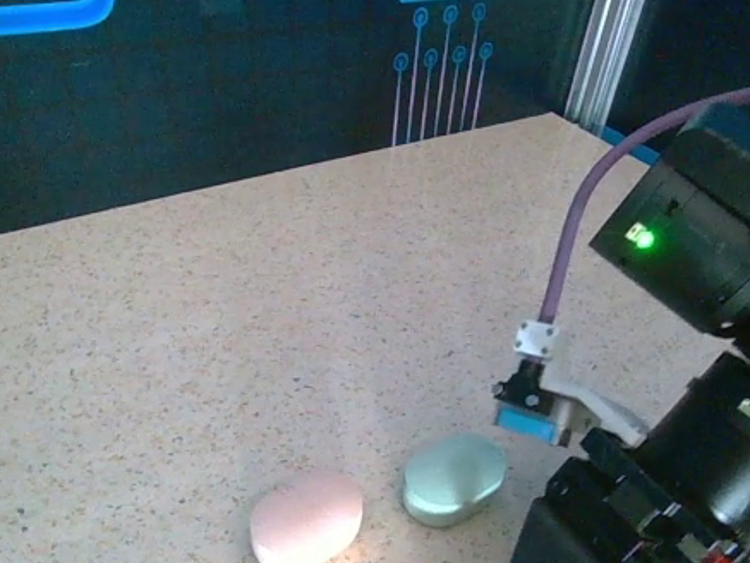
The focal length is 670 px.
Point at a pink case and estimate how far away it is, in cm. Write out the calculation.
Location: (306, 520)
Opposite edges: (254, 552), (360, 491)
Apparent span = √((360 − 254)² + (552 − 491)²) = 122 px
True span ≈ 6.0 cm
Distance = focal length × true span ÷ apparent span = 670 × 6.0 ÷ 122 = 33.0 cm
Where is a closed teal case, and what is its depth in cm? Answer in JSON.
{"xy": [455, 478], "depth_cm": 35.4}
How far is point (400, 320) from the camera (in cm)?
48.7
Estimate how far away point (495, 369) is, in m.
0.459
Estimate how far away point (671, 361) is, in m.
0.485
